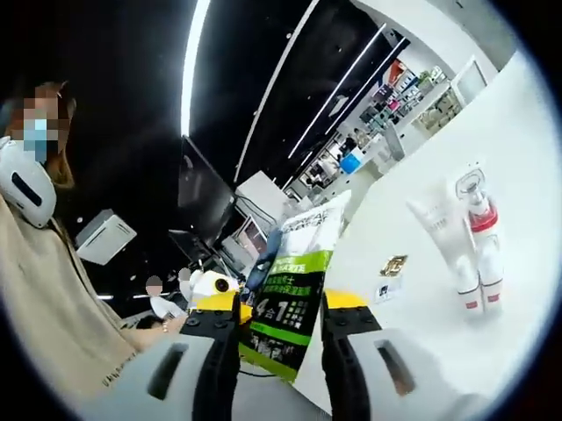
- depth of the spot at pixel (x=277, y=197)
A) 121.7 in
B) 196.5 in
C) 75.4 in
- B
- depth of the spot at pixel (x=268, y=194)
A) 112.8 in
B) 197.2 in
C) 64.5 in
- B
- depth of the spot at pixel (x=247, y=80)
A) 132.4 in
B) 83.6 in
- B
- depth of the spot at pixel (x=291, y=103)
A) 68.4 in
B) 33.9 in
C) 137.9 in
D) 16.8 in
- C
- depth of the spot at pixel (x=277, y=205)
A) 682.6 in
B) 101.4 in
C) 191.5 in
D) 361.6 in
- C
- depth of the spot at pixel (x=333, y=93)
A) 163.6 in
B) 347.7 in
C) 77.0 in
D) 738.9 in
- A
